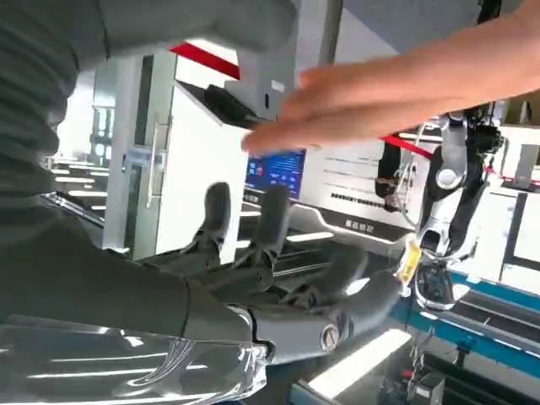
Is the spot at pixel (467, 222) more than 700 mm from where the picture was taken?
yes
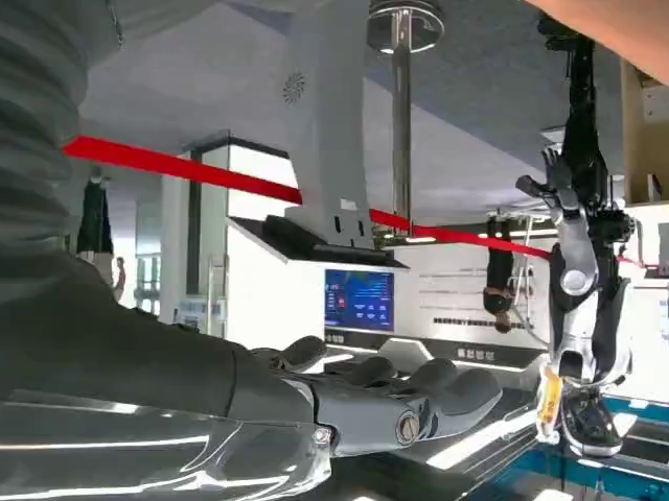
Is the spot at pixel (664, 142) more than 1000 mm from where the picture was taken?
yes
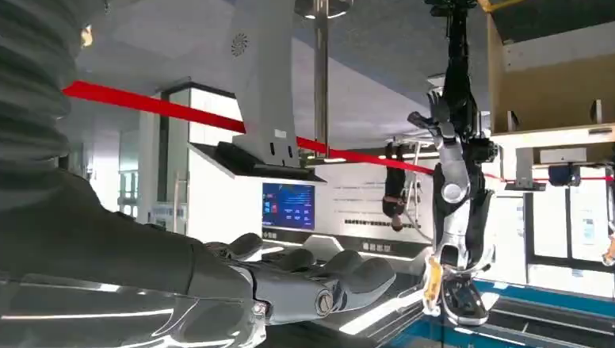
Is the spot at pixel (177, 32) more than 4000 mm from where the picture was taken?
no
